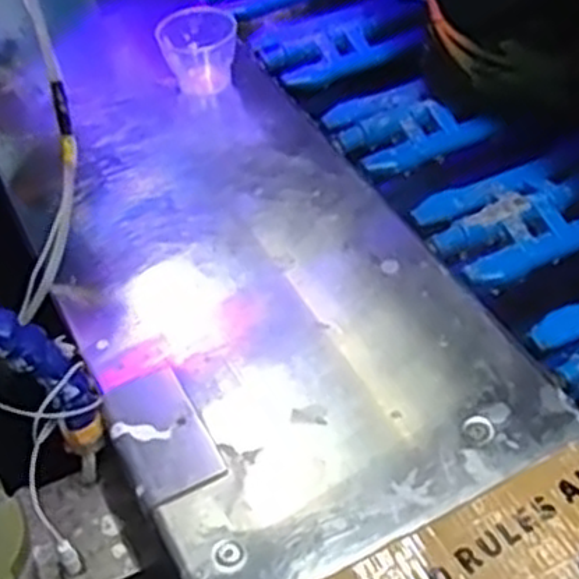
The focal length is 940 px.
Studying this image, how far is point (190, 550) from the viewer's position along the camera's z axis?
0.49 meters

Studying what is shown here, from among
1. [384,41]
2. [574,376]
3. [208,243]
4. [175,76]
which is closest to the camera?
[574,376]

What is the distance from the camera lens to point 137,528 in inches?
22.11

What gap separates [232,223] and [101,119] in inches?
6.83

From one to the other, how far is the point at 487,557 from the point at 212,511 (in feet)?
0.48

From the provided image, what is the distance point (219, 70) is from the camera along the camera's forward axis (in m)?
0.78

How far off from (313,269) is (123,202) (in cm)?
16.1

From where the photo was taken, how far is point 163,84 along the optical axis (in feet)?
2.58

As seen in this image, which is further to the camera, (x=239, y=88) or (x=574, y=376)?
(x=239, y=88)

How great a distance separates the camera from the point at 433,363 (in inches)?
22.15

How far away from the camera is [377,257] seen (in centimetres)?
62.7

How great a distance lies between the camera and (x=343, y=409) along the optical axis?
1.788ft

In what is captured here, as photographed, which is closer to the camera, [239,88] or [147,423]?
[147,423]

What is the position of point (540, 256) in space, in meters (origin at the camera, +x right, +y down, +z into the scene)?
(0.180, -0.024, 0.677)

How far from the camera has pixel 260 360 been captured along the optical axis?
576 millimetres

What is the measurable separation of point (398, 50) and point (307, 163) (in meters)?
0.23

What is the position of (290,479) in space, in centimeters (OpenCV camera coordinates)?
(0.1, 10.4, 51.5)

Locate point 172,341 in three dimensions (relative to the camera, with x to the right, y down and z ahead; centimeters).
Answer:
(-7.4, 3.3, 59.4)

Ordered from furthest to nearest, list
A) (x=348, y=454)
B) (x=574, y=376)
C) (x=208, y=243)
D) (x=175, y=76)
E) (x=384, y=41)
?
(x=384, y=41) → (x=175, y=76) → (x=208, y=243) → (x=574, y=376) → (x=348, y=454)

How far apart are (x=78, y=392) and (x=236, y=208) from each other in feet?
0.68

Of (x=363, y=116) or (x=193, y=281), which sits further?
(x=363, y=116)

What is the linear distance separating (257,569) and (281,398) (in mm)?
111

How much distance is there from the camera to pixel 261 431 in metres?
0.54
